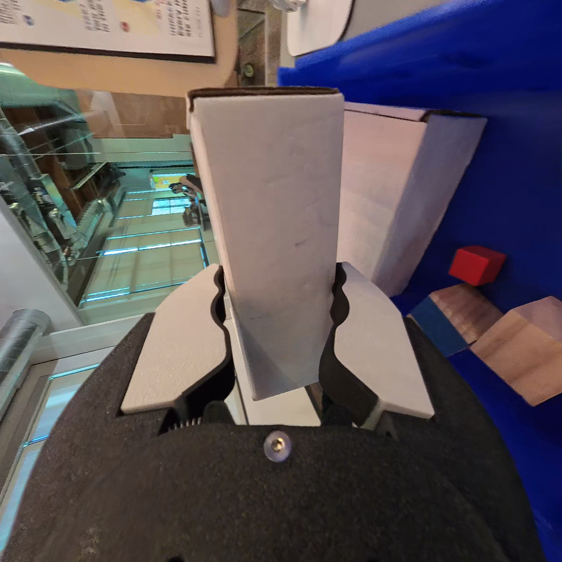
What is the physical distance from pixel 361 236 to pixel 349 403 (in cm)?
16.6

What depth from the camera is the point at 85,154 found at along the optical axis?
499.0cm

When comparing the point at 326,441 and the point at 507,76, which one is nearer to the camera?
the point at 326,441

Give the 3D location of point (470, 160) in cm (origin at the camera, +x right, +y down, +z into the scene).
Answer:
(13.4, -8.5, 16.7)

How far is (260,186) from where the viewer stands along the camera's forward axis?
8.9 cm

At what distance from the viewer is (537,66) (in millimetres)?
101

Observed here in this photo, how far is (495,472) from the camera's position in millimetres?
49

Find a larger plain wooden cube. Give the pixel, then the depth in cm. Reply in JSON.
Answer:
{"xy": [523, 349], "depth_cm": 12.7}

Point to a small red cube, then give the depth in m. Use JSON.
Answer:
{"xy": [476, 266], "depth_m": 0.158}

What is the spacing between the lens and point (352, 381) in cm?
6.7

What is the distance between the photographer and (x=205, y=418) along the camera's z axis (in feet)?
0.19

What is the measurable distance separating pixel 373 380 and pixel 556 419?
0.594ft

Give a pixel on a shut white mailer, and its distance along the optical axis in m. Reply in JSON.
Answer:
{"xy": [270, 212], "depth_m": 0.094}

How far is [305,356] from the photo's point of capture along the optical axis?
138mm

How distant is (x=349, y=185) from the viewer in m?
0.21

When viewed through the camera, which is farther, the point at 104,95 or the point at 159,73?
the point at 104,95

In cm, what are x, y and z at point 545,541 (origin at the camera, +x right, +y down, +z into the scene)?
(13.4, 13.3, 12.0)

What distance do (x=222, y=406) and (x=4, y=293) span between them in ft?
11.90

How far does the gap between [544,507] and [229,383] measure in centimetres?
18.8
